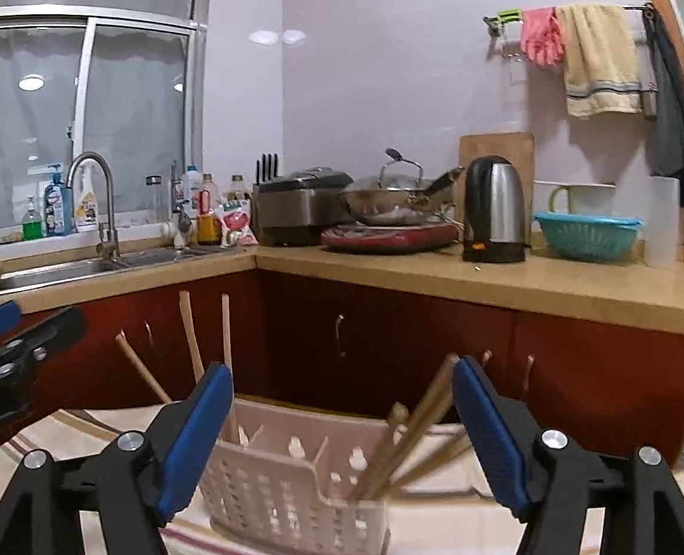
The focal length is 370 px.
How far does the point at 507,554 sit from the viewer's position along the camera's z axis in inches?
9.93

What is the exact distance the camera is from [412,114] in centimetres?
124.9

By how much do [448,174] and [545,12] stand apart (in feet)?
2.204

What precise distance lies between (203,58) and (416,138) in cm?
104.5

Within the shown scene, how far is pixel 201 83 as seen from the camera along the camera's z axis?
1403mm

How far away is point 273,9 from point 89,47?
1.016 m

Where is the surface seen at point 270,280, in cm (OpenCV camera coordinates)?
(-20.0, 0.8, 101.0)

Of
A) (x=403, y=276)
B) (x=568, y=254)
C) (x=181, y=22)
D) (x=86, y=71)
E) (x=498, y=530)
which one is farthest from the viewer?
(x=181, y=22)

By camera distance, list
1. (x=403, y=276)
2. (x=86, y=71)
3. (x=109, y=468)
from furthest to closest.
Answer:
(x=86, y=71) > (x=403, y=276) > (x=109, y=468)

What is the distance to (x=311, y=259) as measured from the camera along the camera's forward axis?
34.86 inches

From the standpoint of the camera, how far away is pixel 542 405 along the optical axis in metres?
0.540

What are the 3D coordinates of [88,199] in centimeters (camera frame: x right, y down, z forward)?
(-98.2, -30.1, 114.1)

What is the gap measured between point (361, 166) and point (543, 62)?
33.26 inches

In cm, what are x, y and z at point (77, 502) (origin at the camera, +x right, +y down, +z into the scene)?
(-6.8, 5.8, 6.2)

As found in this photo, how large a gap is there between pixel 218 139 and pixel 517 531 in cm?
168.3

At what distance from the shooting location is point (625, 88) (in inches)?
26.08

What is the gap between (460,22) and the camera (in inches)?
40.30

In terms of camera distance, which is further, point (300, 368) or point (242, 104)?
point (242, 104)

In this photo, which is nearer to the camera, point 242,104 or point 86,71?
point 86,71

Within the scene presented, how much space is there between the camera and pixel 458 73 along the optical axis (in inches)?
42.74

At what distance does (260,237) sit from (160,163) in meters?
0.696

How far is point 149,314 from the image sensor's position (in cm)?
80.8

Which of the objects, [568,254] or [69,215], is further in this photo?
[69,215]
